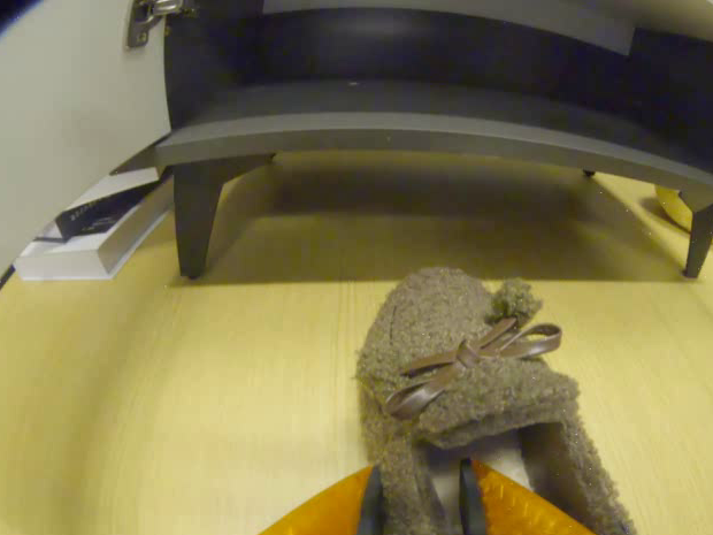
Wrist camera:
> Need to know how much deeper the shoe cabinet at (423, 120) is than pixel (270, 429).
about 3.8cm
